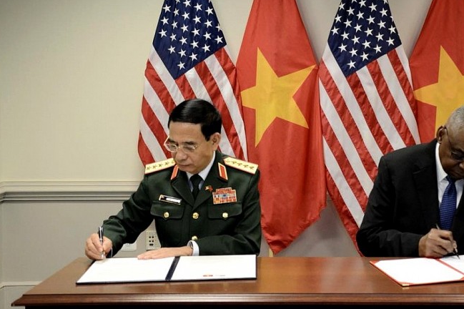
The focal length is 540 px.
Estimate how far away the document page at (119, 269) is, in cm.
177.9
